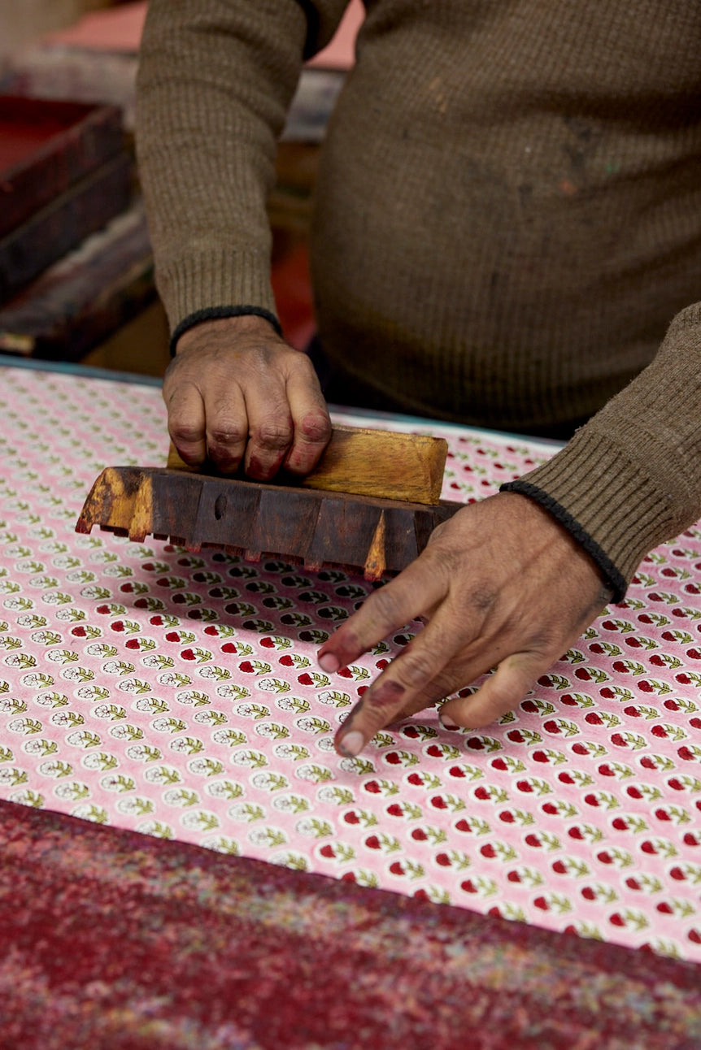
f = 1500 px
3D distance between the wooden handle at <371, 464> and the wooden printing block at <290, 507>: 89 mm.
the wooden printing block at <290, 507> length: 225 mm.
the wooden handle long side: 174 mm.
